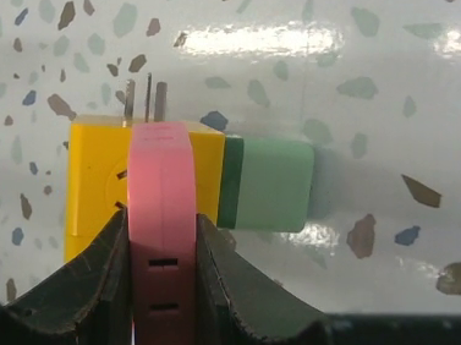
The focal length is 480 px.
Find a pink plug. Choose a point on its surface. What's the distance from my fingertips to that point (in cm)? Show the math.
Where the fingertips would meet: pixel (164, 225), depth ≈ 14.9 cm
Pink plug: pixel (162, 222), depth ≈ 11.7 cm
Forward = object depth - fingertip depth = 11.7 - 14.9 = -3.2 cm
Right of the fingertips ≈ 0.0 cm
Down from the fingertips ≈ -0.5 cm
Total distance = sqrt(forward^2 + right^2 + down^2) = sqrt((-3.2)^2 + 0.0^2 + (-0.5)^2) = 3.2 cm
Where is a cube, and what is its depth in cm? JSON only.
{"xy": [97, 179], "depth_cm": 17.9}
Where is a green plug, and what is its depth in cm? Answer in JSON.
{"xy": [268, 185], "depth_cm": 20.6}
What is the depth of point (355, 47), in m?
0.21
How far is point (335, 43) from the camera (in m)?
0.22
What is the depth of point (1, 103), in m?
0.36
